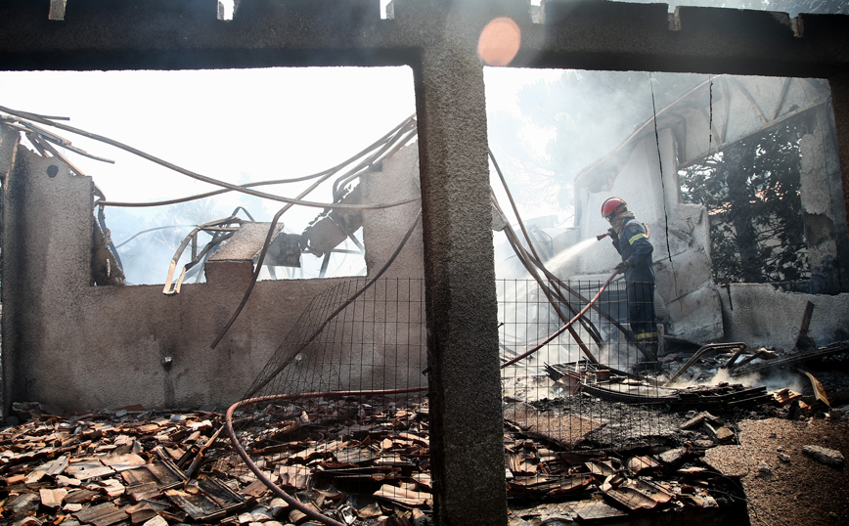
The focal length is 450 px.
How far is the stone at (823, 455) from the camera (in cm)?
326.6
